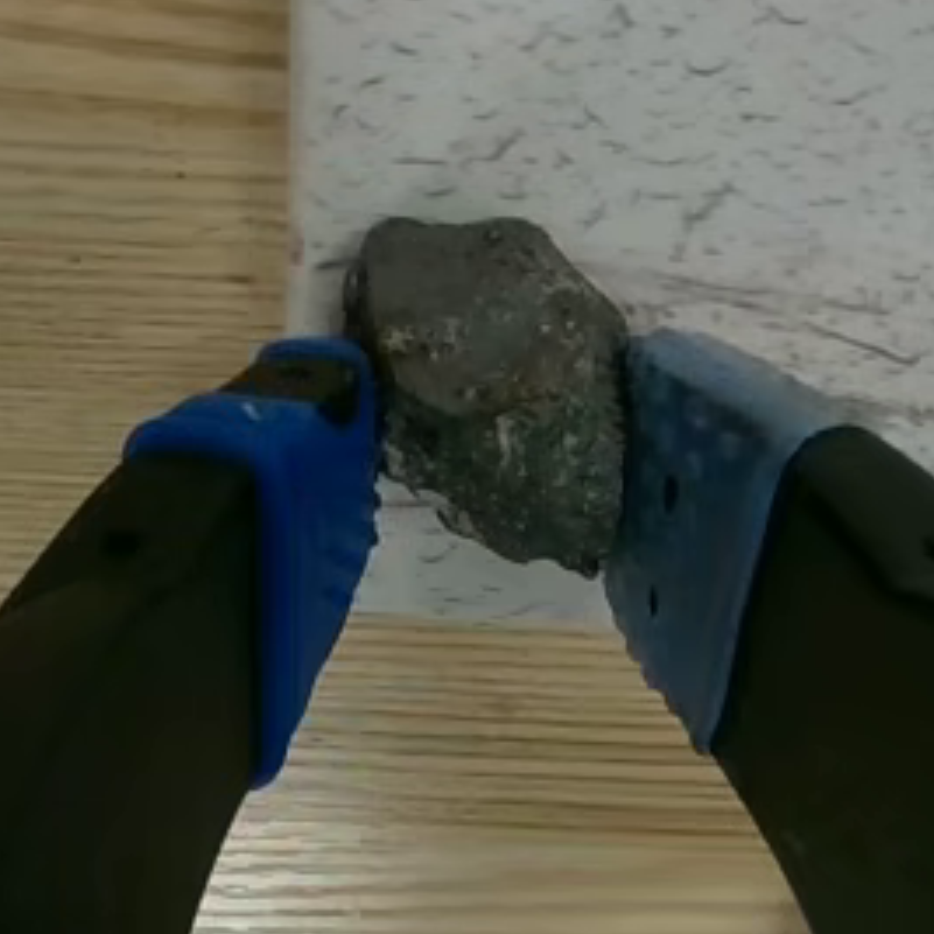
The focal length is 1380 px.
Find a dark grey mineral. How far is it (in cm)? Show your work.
Location: (494, 348)
Edge pixels: (386, 397), (620, 397)
Span in pixels = 620 - 386 = 234 px
Physical span: about 2.1 cm
Depth = focal length * physical span / span in pixels = 1380 * 2.1 / 234 = 12.4 cm
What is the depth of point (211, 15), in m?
0.11
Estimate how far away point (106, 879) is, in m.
0.09
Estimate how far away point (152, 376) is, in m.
0.13
